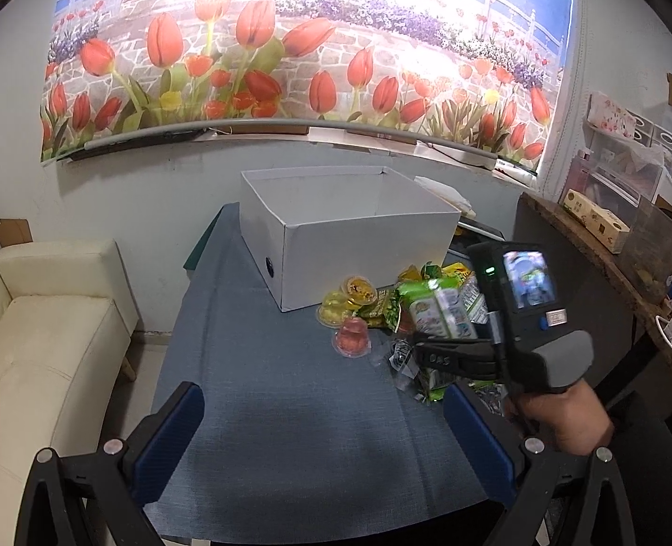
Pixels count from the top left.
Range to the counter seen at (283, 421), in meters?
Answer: 0.240 meters
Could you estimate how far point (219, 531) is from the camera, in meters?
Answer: 0.145 meters
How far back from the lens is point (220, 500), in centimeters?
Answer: 16.8 centimeters
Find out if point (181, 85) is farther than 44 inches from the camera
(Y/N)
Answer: N
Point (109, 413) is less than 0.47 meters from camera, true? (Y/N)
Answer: N
